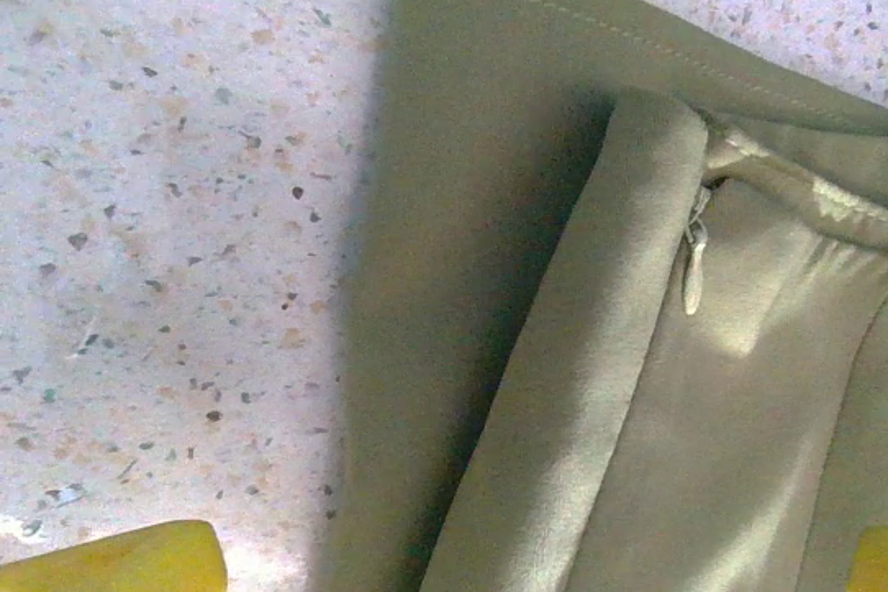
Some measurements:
I need to line up with the cloth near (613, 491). How far sideways?
right by 1.6 cm
What forward advance puts the fingertips level with the cloth?
(A) 3.2 cm
(B) 1.8 cm
(A) 3.2 cm
